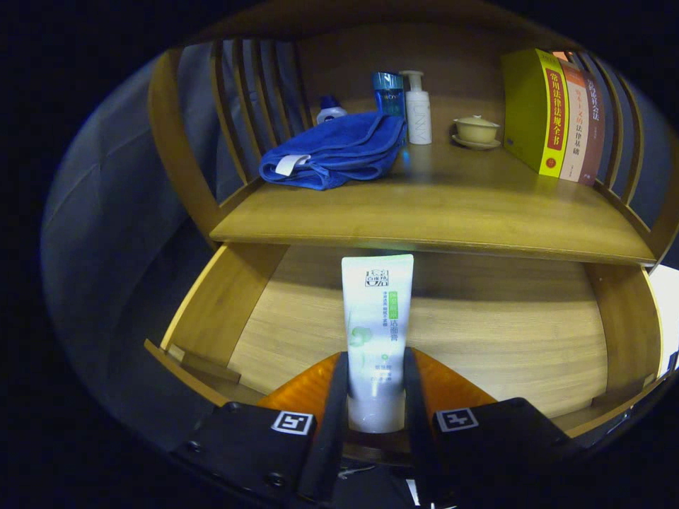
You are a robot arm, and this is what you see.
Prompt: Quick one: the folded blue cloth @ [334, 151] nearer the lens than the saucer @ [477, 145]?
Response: yep

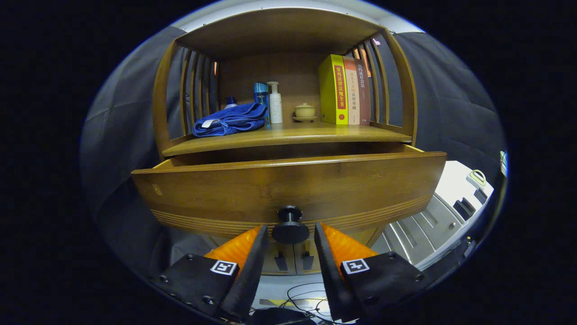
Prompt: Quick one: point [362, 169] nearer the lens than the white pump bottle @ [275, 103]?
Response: yep

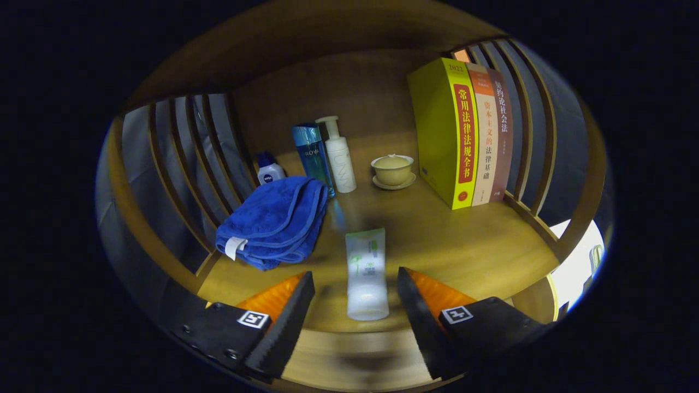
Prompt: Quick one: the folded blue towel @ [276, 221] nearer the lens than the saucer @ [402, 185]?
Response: yep

